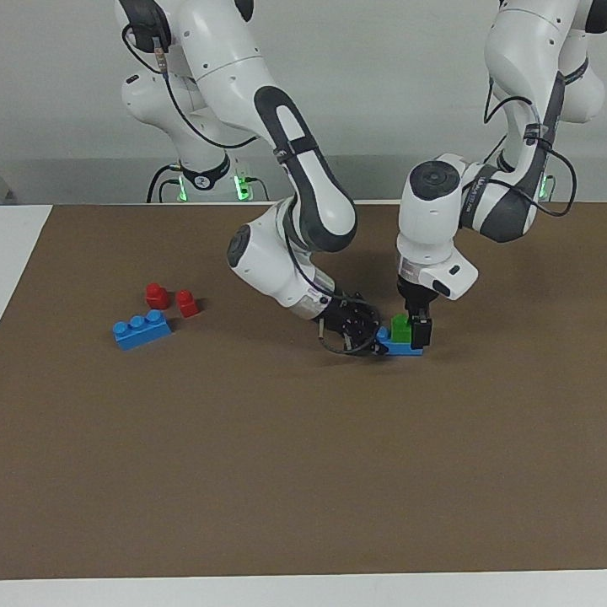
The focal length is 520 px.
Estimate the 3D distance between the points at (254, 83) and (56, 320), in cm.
64.1
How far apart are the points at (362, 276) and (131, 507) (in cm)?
60.2
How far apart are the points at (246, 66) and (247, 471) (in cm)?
63.9
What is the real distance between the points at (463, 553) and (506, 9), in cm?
81.7
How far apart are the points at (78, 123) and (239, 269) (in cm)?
134.3
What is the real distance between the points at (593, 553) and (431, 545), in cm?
25.0
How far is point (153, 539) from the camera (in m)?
0.80
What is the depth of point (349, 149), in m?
1.89
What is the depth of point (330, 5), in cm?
148.2
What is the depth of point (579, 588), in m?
0.77
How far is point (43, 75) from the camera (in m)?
1.60
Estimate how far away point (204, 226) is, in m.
1.19
